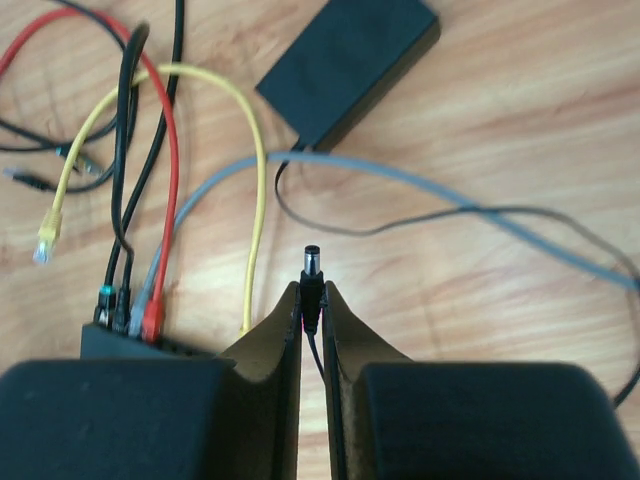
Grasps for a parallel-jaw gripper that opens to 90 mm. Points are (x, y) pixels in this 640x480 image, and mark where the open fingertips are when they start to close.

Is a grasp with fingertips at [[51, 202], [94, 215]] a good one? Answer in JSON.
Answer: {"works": true}

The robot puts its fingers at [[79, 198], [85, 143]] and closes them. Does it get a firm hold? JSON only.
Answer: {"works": false, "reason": "too_narrow"}

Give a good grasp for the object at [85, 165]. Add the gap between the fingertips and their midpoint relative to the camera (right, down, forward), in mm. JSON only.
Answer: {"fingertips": [[59, 176], [96, 195]], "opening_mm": 44, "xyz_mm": [-204, -45, 329]}

